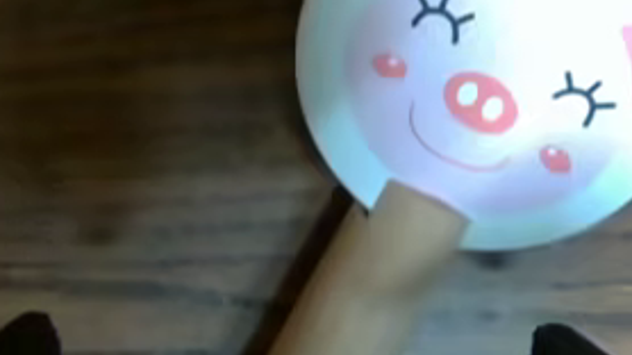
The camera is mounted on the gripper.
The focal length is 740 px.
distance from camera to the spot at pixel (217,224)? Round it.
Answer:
Close to 11 cm.
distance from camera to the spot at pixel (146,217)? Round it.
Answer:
Close to 11 cm.
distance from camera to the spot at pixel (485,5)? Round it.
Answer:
Close to 9 cm.
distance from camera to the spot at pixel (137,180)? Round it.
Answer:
Close to 11 cm.
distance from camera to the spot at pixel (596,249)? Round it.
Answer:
Close to 11 cm.
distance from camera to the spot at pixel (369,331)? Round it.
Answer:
Close to 11 cm.
